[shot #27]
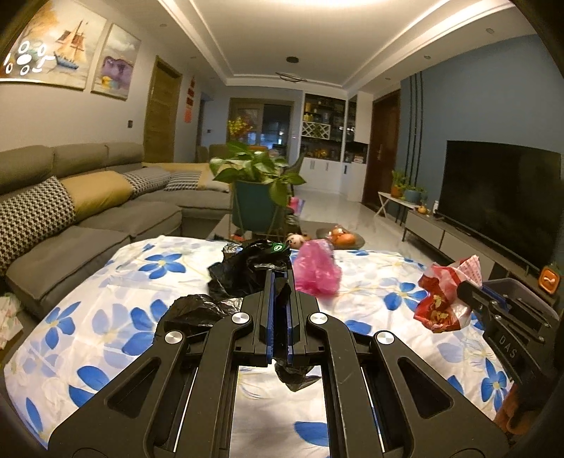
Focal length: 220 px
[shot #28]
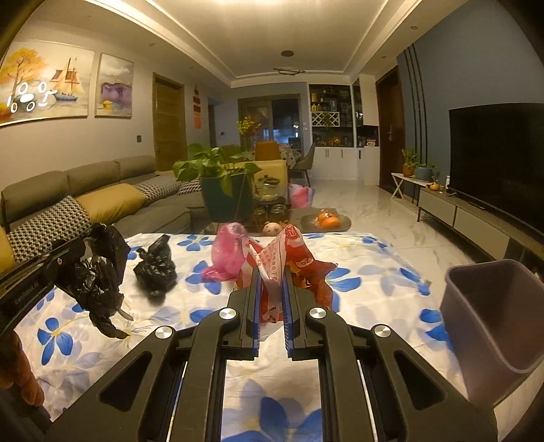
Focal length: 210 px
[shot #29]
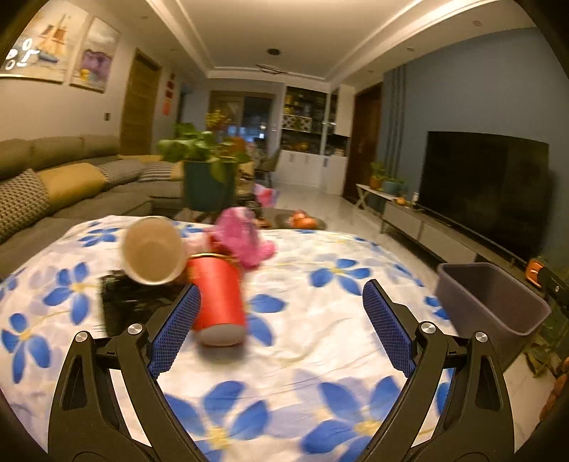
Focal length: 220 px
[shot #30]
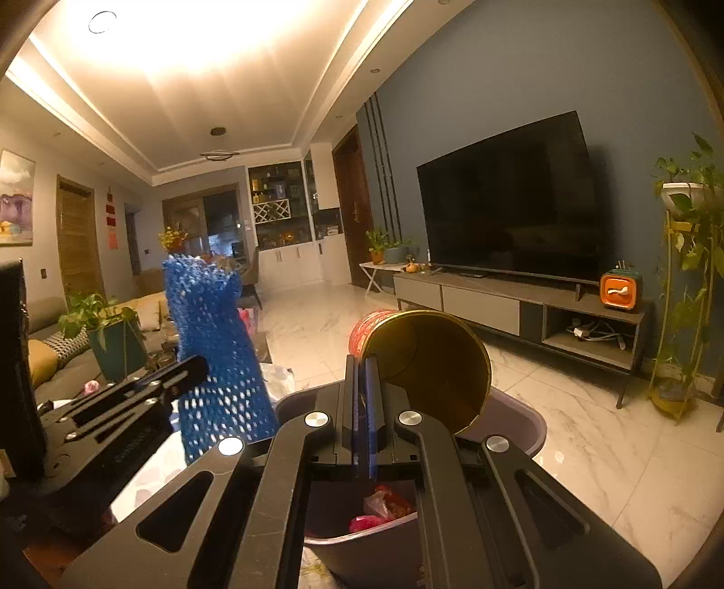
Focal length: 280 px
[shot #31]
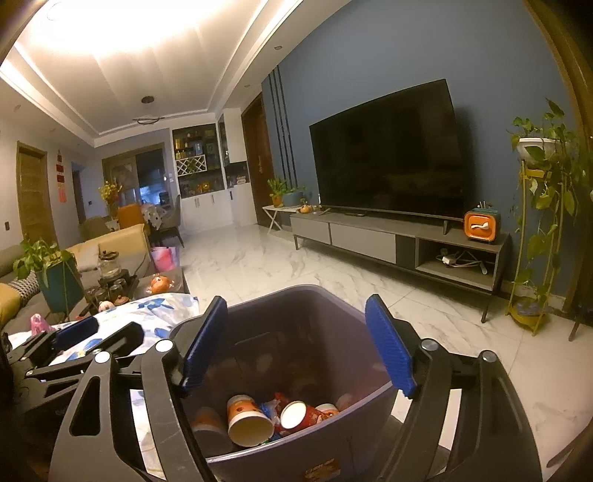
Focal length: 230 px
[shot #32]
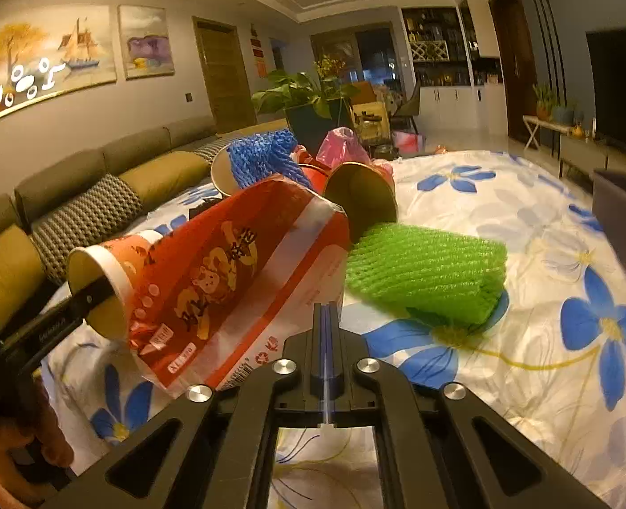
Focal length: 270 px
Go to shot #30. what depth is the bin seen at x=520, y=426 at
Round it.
Maybe 0.2 m.

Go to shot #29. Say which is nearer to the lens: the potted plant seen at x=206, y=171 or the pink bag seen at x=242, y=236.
That's the pink bag.

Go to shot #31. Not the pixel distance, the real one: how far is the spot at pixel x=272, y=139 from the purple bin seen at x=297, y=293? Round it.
My estimate is 3.3 m.

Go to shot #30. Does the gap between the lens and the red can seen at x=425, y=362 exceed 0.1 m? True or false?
true

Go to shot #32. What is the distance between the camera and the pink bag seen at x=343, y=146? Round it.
About 0.4 m.

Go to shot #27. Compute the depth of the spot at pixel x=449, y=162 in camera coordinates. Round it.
Roughly 1.7 m.

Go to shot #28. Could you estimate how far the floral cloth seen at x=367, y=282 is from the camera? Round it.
0.3 m from the camera.

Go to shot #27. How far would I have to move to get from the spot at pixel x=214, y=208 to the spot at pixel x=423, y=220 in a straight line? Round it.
~2.0 m

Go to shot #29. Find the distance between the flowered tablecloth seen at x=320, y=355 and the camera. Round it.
Depth: 0.2 m.

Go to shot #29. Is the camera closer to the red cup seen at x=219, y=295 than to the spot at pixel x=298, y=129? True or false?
true

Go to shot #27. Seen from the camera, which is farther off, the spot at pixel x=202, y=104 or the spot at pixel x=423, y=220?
My answer is the spot at pixel x=202, y=104.

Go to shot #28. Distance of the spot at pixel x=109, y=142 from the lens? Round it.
It's roughly 1.6 m from the lens.

